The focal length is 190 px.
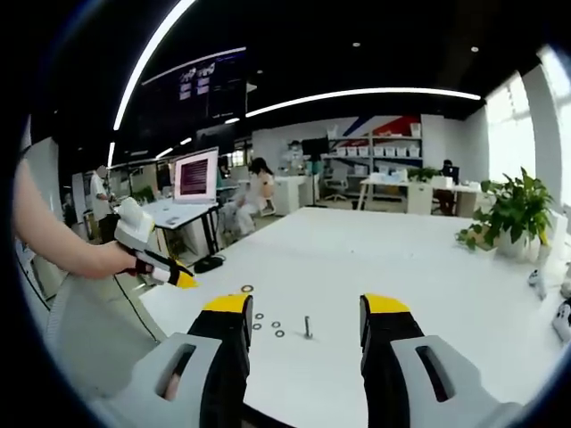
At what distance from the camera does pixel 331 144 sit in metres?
5.60

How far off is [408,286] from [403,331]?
46.3 cm

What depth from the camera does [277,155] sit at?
19.878 feet

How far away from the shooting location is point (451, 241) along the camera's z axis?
2.081 feet

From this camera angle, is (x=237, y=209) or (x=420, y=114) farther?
(x=420, y=114)

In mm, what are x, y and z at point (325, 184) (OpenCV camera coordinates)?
(698, -861, 5551)

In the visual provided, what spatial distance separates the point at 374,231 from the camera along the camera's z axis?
33.41 inches

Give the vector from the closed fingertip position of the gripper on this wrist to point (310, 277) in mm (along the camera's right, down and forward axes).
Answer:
(16, 133, 400)

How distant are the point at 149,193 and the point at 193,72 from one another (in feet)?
9.20

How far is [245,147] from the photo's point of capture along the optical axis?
5855mm

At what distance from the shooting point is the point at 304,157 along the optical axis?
496.3 centimetres

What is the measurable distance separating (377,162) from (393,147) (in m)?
0.65

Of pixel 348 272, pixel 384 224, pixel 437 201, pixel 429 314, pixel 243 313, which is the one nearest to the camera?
pixel 243 313

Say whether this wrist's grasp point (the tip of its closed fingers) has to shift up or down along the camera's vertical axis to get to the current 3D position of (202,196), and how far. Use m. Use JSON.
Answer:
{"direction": "up", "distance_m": 0.129}

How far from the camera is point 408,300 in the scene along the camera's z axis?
0.38 m

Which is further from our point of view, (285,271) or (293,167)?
(293,167)

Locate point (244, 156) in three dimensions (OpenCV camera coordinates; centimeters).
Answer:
(-187.0, -183.9, 575.2)

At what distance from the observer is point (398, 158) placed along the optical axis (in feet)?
15.22

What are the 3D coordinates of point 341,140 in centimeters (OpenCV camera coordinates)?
(121.5, -223.4, 543.1)

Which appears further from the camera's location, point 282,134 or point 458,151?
point 282,134

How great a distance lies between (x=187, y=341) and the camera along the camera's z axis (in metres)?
0.05

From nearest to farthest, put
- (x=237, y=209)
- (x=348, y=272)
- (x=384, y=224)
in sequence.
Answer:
(x=348, y=272) < (x=384, y=224) < (x=237, y=209)

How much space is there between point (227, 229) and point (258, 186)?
2.427 ft

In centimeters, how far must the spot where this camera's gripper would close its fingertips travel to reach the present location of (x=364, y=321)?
5.0

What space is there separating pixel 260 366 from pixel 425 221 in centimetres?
104.1

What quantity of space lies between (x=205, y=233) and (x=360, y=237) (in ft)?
2.59

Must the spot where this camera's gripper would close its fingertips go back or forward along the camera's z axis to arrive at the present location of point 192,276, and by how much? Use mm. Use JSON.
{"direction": "forward", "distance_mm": 174}
